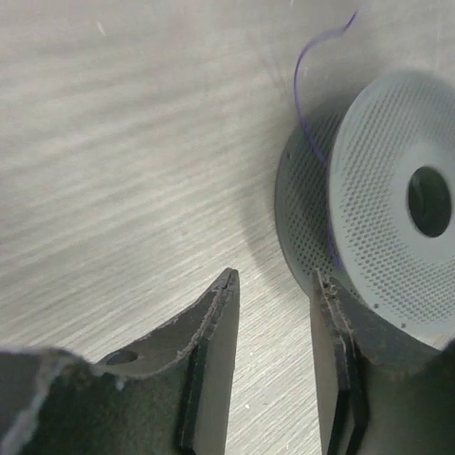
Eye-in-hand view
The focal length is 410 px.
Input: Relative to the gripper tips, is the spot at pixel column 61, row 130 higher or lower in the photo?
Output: higher
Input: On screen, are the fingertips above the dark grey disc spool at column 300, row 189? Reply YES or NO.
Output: NO
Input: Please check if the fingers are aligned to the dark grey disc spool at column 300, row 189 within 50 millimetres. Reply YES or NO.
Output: NO
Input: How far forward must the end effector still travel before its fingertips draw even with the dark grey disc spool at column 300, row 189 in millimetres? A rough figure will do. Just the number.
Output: 148
